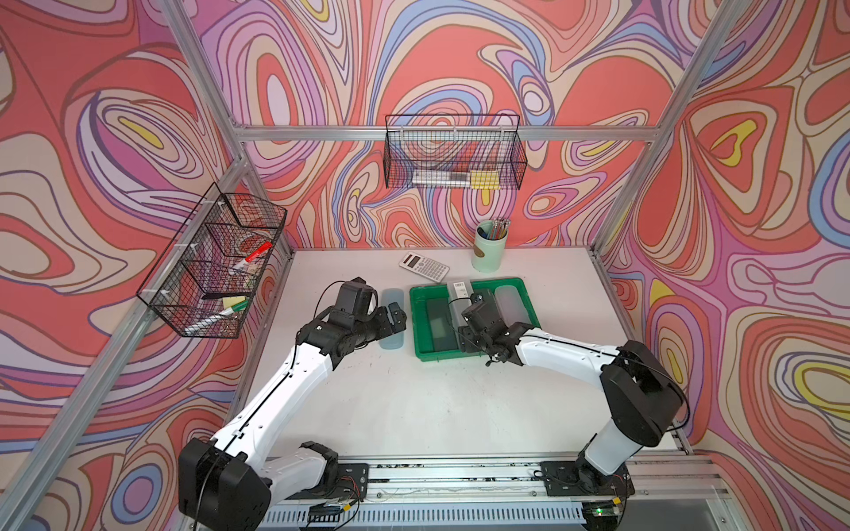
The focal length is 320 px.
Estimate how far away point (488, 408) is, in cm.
86.0
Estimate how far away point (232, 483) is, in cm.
37.6
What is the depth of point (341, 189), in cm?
107.8
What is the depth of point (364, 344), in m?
0.722
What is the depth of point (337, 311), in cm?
60.1
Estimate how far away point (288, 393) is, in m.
0.466
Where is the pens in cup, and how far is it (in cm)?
(499, 227), 106.3 cm
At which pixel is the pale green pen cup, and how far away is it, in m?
(488, 255), 1.093 m
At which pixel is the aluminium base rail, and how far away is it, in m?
(407, 492), 0.740 m
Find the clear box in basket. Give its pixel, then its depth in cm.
(455, 178), 83.6 cm
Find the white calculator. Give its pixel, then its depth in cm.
(433, 270), 115.0 cm
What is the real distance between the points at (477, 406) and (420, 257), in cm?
55.6
